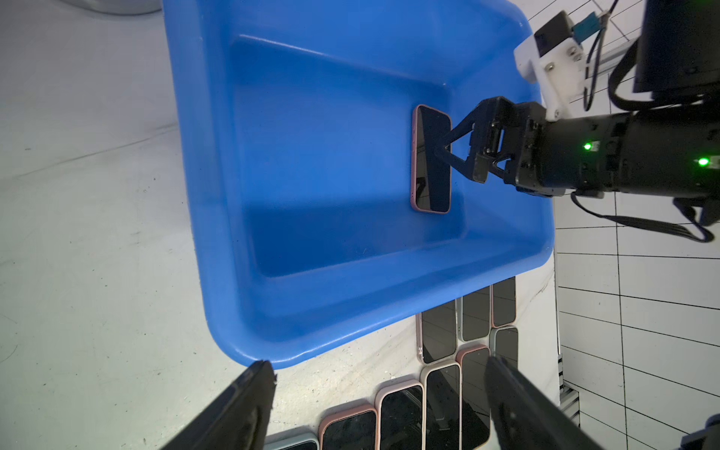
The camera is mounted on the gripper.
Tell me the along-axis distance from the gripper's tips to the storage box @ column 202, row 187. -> 71 millimetres
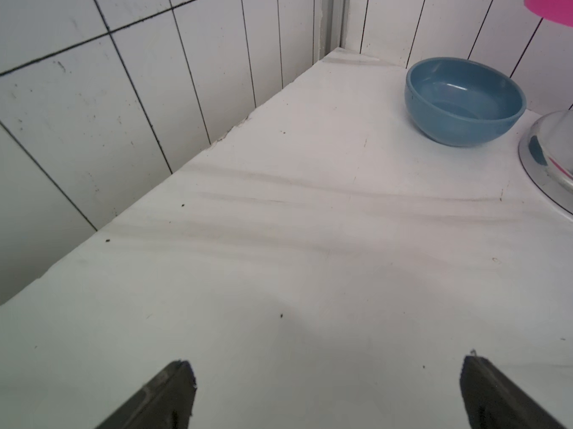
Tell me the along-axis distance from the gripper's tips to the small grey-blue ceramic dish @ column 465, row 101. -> 303 millimetres
